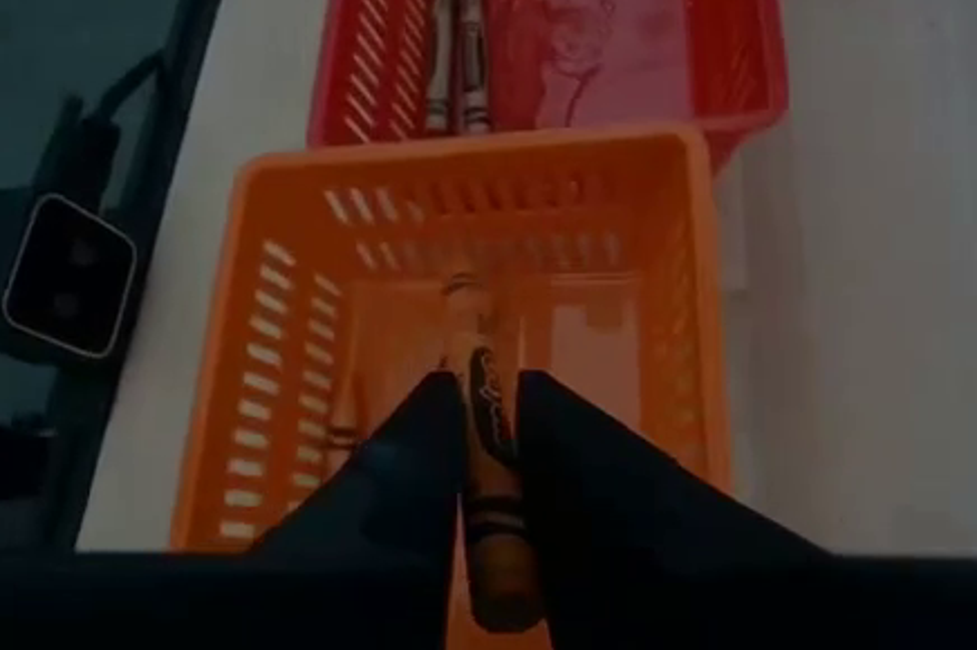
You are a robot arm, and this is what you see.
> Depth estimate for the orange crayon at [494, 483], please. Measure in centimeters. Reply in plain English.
Seen from the camera, the orange crayon at [494, 483] lies at a depth of 8.5cm.
